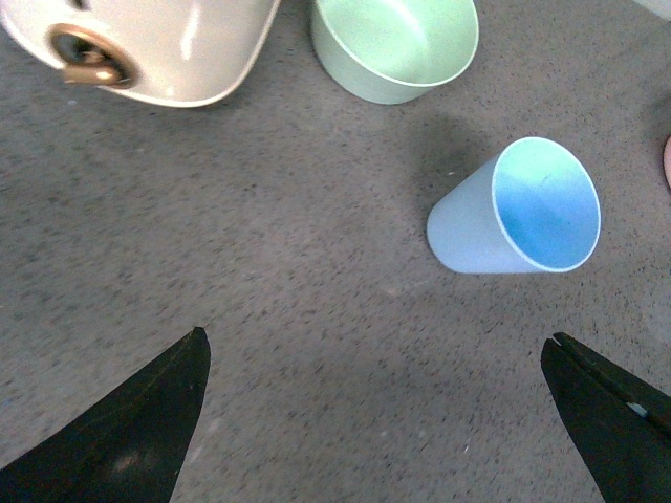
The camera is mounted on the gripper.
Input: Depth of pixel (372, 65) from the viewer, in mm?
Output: 305
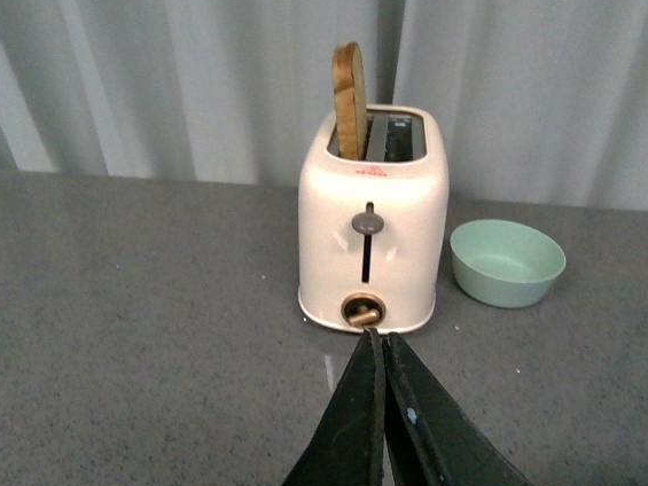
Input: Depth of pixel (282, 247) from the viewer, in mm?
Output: 570
